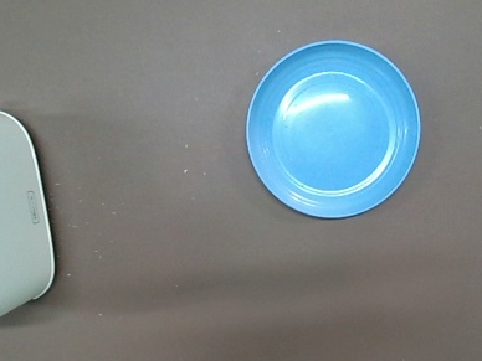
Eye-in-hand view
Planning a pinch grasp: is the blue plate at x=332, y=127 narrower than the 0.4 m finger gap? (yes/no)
Yes.

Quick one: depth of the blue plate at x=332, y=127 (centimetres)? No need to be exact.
56

